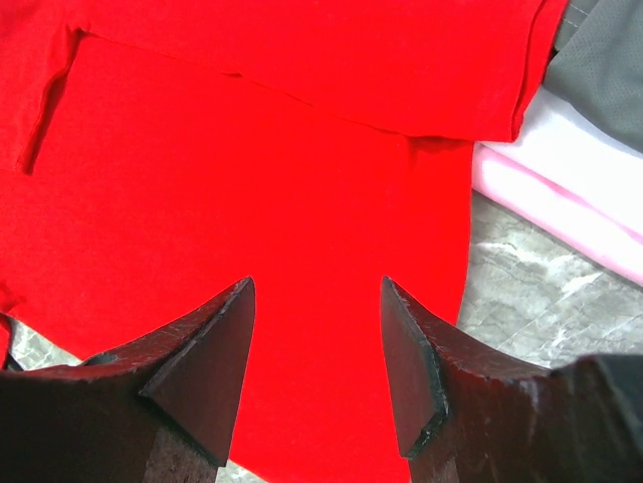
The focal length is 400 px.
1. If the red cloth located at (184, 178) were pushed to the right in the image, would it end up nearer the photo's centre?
yes
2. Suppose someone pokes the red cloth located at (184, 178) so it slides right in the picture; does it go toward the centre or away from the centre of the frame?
toward the centre
